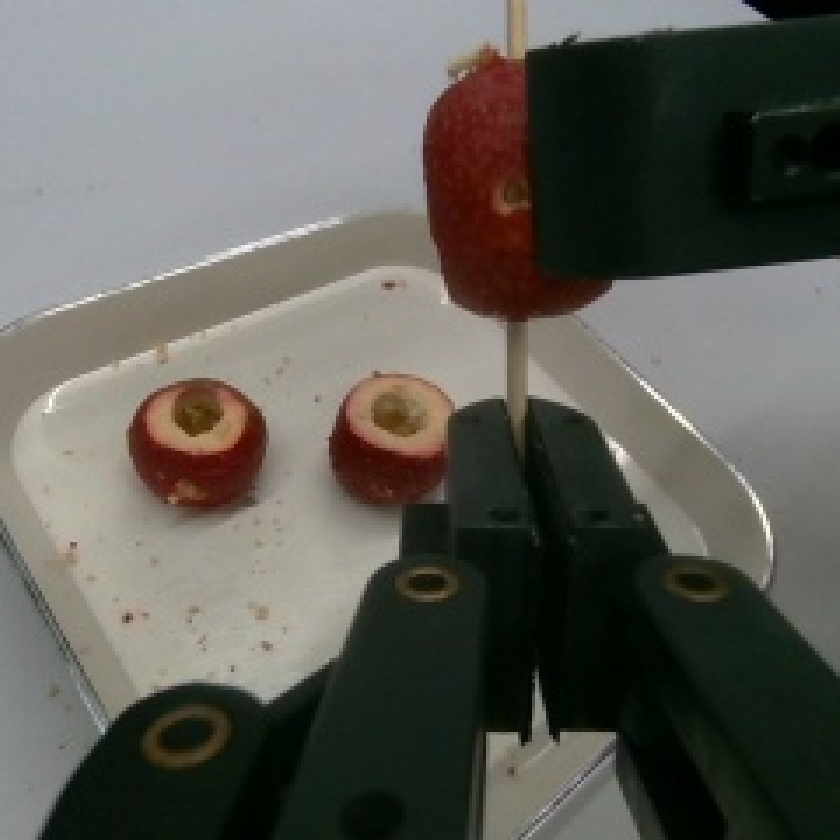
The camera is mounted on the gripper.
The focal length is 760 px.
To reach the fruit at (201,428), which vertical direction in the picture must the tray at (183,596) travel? up
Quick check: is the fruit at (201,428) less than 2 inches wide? Yes
